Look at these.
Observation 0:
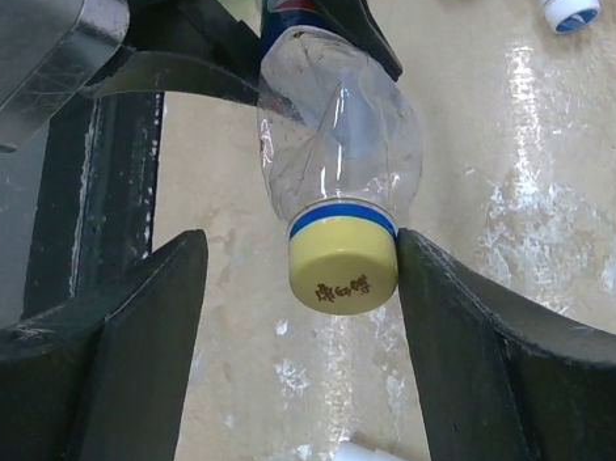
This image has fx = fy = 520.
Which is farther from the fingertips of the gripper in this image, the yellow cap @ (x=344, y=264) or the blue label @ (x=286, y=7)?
The blue label.
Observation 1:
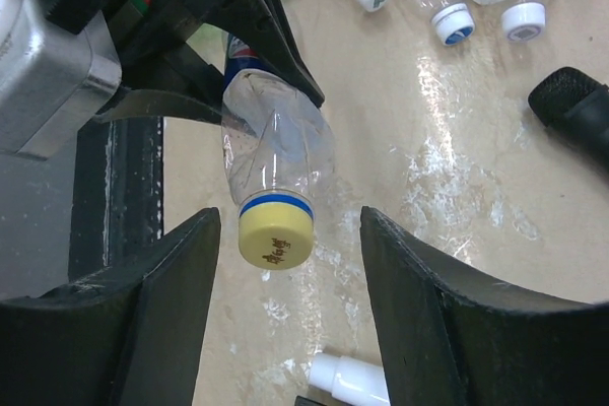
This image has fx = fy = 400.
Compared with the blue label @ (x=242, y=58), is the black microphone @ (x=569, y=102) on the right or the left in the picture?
Right.
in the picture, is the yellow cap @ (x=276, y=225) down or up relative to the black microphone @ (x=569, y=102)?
Down.
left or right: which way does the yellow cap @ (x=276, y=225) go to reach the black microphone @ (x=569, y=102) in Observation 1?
Right.
